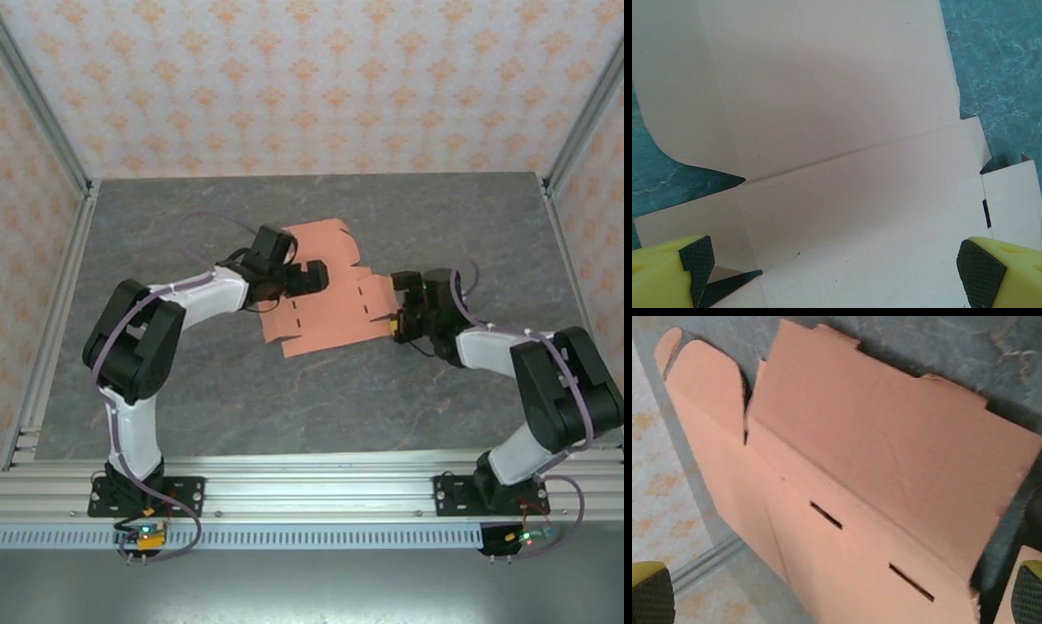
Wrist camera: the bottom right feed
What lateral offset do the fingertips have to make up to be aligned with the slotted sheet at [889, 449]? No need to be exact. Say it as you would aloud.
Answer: Right fourteen millimetres
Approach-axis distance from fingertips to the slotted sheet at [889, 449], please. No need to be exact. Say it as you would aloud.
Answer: Thirty-seven millimetres
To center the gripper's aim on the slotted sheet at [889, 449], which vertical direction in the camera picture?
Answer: Up
